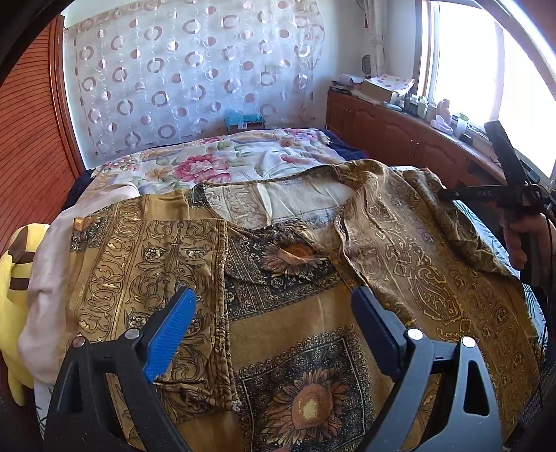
> Would you say the point at (229, 397) is behind the point at (223, 66), depth-wise, from the camera's view?
nope
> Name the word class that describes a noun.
Adjective
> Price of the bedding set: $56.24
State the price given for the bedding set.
The bedding set costs $56.24.
> How far is the point at (229, 397) from the floral cover at (222, 163)? Round it.
Between the point at (229, 397) and the floral cover at (222, 163), the distance is 88 cm.
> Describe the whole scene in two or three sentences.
A brown and tan patterned cloth with sunflower designs is spread in rumpled folds over a bed, with other floral bedding behind it. Two dark gripper fingers with blue inner pads reach in from the bottom, and a hand at the right holds a black device near the cloth. A patterned pale curtain hangs behind the bed, and a wooden cabinet with assorted items on top stands near a bright window.
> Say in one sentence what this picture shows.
A gripper is held over a bed covered with a rumpled brown floral cloth in a room with a wooden cabinet and a bright window.
> closest to cam between the point at (209, 338) and the point at (371, 80)?
When the point at (209, 338) and the point at (371, 80) are compared by distance to the camera, the closer is the point at (209, 338).
> What's the distance to the floral cover at (222, 163) from the camera position? Round it.
Judging by eye, the floral cover at (222, 163) is 87 cm from the camera.
